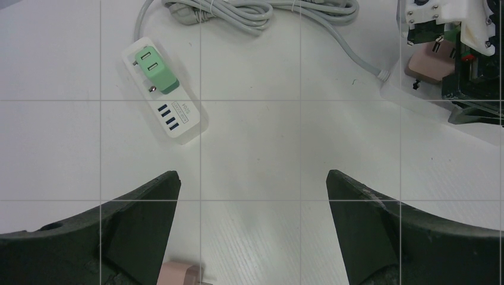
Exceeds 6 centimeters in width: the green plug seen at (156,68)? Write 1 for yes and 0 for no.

0

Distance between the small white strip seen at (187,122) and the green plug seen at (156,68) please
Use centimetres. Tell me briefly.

It comes to 7.1 centimeters.

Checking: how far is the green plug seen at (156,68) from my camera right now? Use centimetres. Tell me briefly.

Close to 29.3 centimeters.

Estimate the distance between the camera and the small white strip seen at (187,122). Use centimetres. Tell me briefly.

Looks like 32.1 centimeters.

